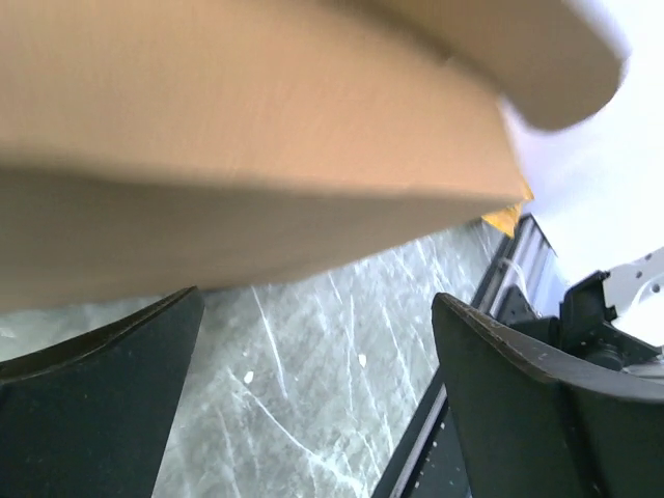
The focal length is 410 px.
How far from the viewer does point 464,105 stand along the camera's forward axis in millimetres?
172

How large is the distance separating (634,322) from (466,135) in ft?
0.993

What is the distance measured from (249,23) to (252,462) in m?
0.244

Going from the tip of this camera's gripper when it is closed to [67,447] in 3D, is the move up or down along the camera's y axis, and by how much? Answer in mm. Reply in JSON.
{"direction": "down", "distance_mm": 20}

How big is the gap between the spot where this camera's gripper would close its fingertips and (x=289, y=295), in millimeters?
166

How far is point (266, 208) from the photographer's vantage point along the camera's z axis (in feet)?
0.386

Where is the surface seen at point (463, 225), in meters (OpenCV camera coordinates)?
(0.172, -0.034, 0.526)

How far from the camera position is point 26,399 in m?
0.066

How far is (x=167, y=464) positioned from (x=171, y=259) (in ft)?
0.438

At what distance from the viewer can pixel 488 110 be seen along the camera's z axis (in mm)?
186

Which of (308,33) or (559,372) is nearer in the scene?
(559,372)

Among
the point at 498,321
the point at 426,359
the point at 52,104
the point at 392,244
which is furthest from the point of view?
the point at 498,321

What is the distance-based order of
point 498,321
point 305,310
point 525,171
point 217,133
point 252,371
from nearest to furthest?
point 217,133
point 252,371
point 305,310
point 498,321
point 525,171

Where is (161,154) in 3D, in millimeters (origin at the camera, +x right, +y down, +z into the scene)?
(-34, -20, 81)

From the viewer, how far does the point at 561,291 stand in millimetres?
672

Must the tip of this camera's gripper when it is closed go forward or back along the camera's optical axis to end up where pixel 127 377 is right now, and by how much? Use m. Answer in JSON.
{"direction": "back", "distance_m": 0.052}

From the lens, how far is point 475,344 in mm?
105

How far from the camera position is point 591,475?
61mm

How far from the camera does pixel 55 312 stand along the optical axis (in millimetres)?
211

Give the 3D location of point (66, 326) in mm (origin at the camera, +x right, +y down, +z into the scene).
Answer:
(-139, 39, 212)

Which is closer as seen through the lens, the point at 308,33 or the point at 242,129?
the point at 242,129

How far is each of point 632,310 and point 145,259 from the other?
39.2 cm

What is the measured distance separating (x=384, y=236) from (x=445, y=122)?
6.4 cm

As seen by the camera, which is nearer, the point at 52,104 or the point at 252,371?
the point at 52,104

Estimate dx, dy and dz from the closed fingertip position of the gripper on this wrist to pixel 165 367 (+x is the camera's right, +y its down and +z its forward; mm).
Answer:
(-43, 17, -30)

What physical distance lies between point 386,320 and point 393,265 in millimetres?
60

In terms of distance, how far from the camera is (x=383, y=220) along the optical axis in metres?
0.167
